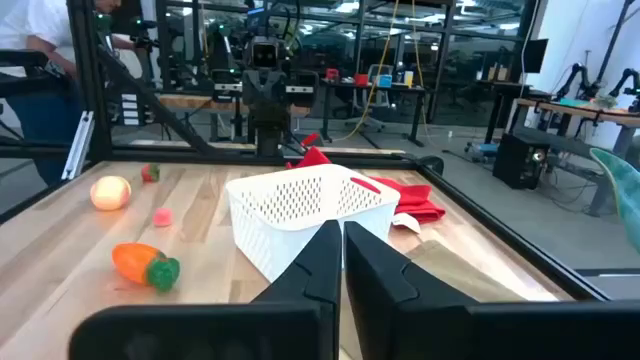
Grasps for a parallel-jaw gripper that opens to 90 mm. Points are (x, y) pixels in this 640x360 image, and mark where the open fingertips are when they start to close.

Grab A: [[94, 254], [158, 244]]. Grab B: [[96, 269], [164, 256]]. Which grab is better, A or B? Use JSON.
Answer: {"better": "B", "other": "misses"}

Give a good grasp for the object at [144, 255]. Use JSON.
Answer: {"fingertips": [[103, 290], [169, 254]]}

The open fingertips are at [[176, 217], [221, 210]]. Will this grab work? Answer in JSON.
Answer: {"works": false, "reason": "misses"}

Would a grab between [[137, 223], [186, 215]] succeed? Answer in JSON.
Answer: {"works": true}

